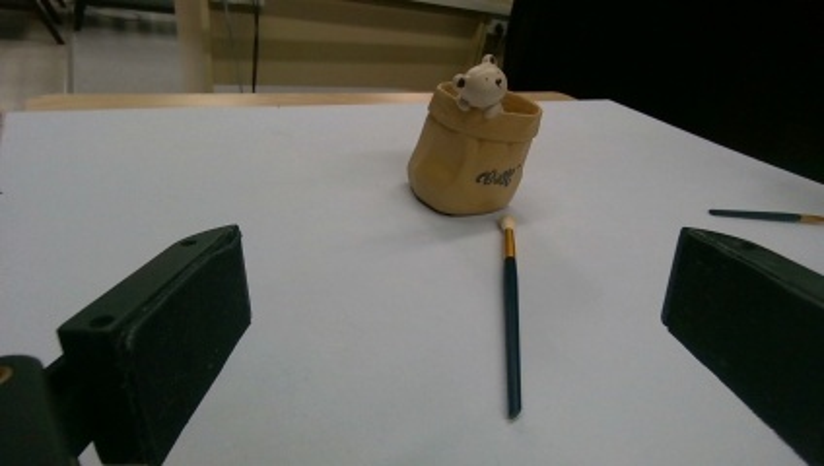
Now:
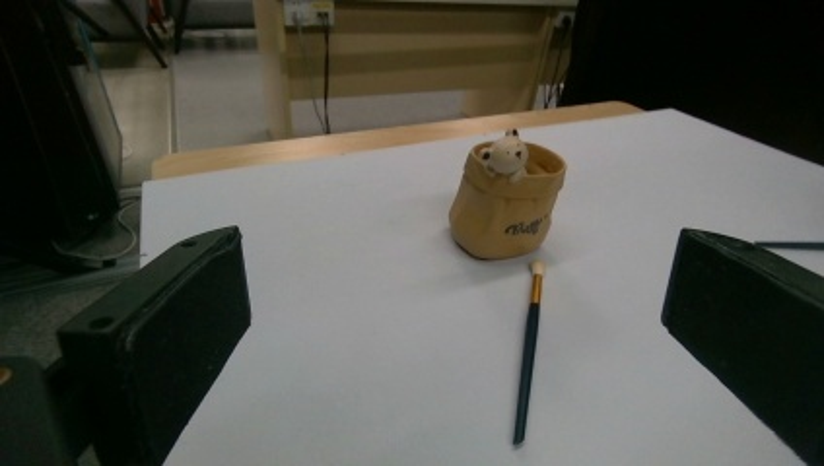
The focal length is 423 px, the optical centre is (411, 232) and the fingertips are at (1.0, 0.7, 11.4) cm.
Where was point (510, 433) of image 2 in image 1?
[503, 406]
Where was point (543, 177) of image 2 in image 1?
[520, 117]
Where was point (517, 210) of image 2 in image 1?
[491, 155]
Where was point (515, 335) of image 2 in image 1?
[493, 294]
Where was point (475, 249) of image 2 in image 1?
[439, 203]
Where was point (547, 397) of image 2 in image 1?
[539, 361]
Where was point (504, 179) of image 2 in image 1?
[479, 115]
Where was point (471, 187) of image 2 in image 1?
[438, 127]
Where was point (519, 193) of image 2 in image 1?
[494, 134]
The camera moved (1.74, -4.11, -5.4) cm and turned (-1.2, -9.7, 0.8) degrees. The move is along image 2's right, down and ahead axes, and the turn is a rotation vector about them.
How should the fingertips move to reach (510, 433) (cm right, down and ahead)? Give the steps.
In image 1: (503, 406)
Lens distortion: small
Corrected for the turn = (503, 406) rotated by (1.2, 9.7, -0.8) degrees = (583, 403)
Parallax in x = 583 - 510 = 73 px
Pixels from centre = 583 - 411 = 172 px
Depth = (focal length * move right - pixels from centre * move ahead) / parallax = (423 * 1.74 - 172 * (-5.4)) / 73 = (736.02 - (-928.8)) / 73 = 1664.82 / 73 = 22.8 cm
Right of the camera = (x - centre x) * depth / focal length = (510 - 411) * 22.8 / 423 = 5.3 cm
Down from the camera = (y - centre y) * depth / focal length = (433 - 232) * 22.8 / 423 = 10.8 cm
Offset = (right, down, depth) - fingertips = (5.3, 10.8, 22.8) - (1.0, 0.7, 11.4) = (4.3, 10.1, 11.4) cm
Between the fingers? no
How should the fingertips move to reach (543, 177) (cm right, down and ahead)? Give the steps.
In image 1: (520, 117)
Lens distortion: small
Corrected for the turn = (520, 117) rotated by (1.2, 9.7, -0.8) degrees = (600, 98)
Parallax in y = 98 - 177 = -79 px
Pixels from centre = 98 - 232 = -134 px
Depth = (focal length * move down - pixels from centre * move ahead) / parallax = (423 * (-4.11) - (-134) * (-5.4)) / (-79) = (-1738.53 - 723.6) / (-79) = -2462.13 / (-79) = 31.2 cm
Right of the camera = (x - centre x) * depth / focal length = (543 - 411) * 31.2 / 423 = 9.7 cm
Down from the camera = (y - centre y) * depth / focal length = (177 - 232) * 31.2 / 423 = -4.1 cm
Offset = (right, down, depth) - fingertips = (9.7, -4.1, 31.2) - (1.0, 0.7, 11.4) = (8.7, -4.8, 19.8) cm
Between the fingers? no
